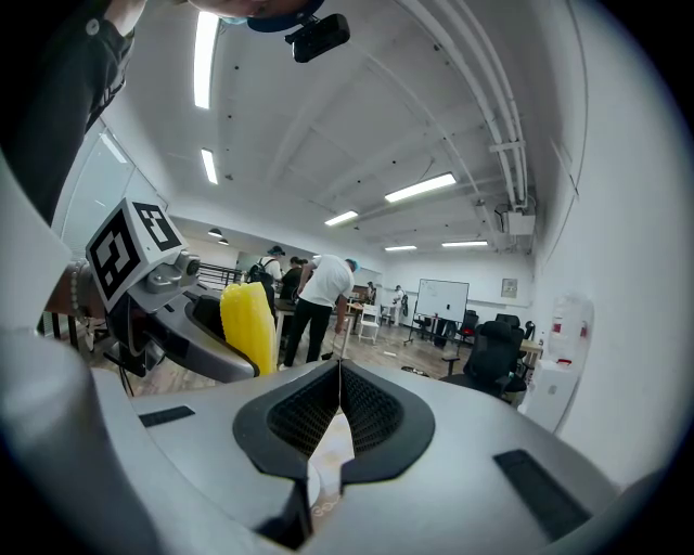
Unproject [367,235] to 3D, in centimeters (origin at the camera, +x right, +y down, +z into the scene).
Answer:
(78.8, -156.8, 595.2)

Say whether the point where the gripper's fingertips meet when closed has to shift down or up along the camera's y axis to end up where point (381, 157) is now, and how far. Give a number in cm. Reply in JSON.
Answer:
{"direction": "up", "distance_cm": 228.0}

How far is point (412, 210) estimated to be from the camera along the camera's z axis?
3822 millimetres

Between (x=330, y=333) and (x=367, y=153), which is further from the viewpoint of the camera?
(x=330, y=333)

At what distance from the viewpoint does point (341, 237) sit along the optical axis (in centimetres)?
552.7

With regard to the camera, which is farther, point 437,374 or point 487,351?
point 437,374

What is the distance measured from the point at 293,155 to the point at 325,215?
2373 mm

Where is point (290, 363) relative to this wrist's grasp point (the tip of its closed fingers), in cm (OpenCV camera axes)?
(-69.7, 103.2, 176.0)

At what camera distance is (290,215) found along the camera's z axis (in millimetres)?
4745

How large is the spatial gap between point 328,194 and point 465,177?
3.228m

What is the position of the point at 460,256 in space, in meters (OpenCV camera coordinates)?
(3.808, -0.714, 4.777)

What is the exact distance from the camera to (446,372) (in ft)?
8.022

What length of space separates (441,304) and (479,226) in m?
2.306

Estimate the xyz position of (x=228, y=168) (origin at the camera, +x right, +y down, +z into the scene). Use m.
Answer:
(-3.155, -2.936, 3.338)

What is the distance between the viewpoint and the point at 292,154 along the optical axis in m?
2.896

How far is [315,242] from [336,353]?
3.555 m

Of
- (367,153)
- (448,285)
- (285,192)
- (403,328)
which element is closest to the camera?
(367,153)

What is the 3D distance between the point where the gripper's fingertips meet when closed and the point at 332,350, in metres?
3.006

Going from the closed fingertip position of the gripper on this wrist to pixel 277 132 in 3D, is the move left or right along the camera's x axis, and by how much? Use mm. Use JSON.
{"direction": "left", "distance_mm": 1283}

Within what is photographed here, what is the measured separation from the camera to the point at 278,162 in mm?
3119

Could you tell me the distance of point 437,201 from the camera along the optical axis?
3.036 m

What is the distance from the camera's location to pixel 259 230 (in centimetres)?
434.8

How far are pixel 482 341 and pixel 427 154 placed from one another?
9.435 ft

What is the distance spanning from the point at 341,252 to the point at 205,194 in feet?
15.129

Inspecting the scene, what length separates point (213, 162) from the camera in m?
2.045

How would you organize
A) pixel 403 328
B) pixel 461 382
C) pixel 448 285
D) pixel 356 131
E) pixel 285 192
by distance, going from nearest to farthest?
pixel 461 382 → pixel 356 131 → pixel 448 285 → pixel 285 192 → pixel 403 328

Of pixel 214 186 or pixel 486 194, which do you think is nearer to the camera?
pixel 486 194
